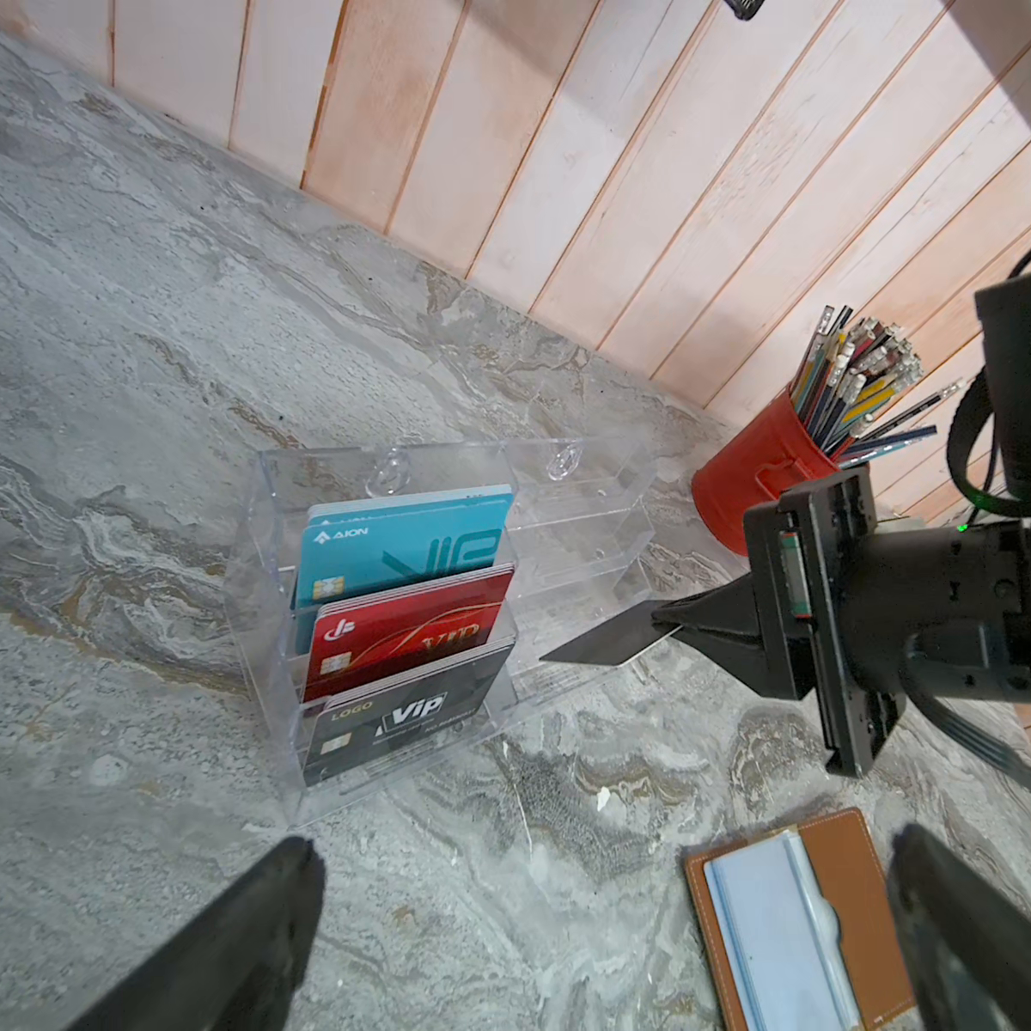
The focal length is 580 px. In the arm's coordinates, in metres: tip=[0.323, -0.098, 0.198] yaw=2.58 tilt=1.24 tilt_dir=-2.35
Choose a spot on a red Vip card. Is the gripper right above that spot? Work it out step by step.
Red Vip card: pixel (418, 625)
Where the gripper would land: (319, 979)
Error right in the picture ≈ -0.006 m (as if seen from straight overhead; perspective puts the point's pixel right of the landing spot)
Error up in the picture ≈ 0.106 m
Picture right, in the arm's axes = (cos(yaw), sin(yaw)) = (cos(2.58), sin(2.58)) = (-0.846, 0.533)
Picture up, in the arm's axes = (-sin(yaw), cos(yaw)) = (-0.533, -0.846)
Move = error right * picture right + error up * picture up = -0.006 * (-0.846, 0.533) + 0.106 * (-0.533, -0.846) = (-0.051, -0.093) m
Target = tip + move = (0.323, -0.098) + (-0.051, -0.093) = (0.272, -0.191) m
Length of the move = sqrt((-0.051)^2 + (-0.093)^2) = 0.106 m
Lined up (within 0.02 m)? 0.106 >= 0.02, so no
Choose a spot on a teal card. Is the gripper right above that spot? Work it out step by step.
Teal card: pixel (408, 544)
Where the gripper would land: (319, 979)
Error right in the picture ≈ -0.023 m (as if seen from straight overhead; perspective puts the point's pixel right of the landing spot)
Error up in the picture ≈ 0.124 m
Picture right, in the arm's axes = (cos(yaw), sin(yaw)) = (cos(2.58), sin(2.58)) = (-0.846, 0.533)
Picture up, in the arm's axes = (-sin(yaw), cos(yaw)) = (-0.533, -0.846)
Move = error right * picture right + error up * picture up = -0.023 * (-0.846, 0.533) + 0.124 * (-0.533, -0.846) = (-0.047, -0.117) m
Target = tip + move = (0.323, -0.098) + (-0.047, -0.117) = (0.276, -0.215) m
Length of the move = sqrt((-0.047)^2 + (-0.117)^2) = 0.126 m
Lined up (within 0.02 m)? 0.126 >= 0.02, so no
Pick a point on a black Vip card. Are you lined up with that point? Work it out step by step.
Black Vip card: pixel (408, 718)
Where the gripper would land: (319, 979)
Error right in the picture ≈ 0.006 m
Error up in the picture ≈ 0.086 m
Picture right, in the arm's axes = (cos(yaw), sin(yaw)) = (cos(2.58), sin(2.58)) = (-0.846, 0.533)
Picture up, in the arm's axes = (-sin(yaw), cos(yaw)) = (-0.533, -0.846)
Move = error right * picture right + error up * picture up = 0.006 * (-0.846, 0.533) + 0.086 * (-0.533, -0.846) = (-0.051, -0.070) m
Target = tip + move = (0.323, -0.098) + (-0.051, -0.070) = (0.272, -0.168) m
Length of the move = sqrt((-0.051)^2 + (-0.070)^2) = 0.087 m
Lined up (within 0.02 m)? 0.087 >= 0.02, so no
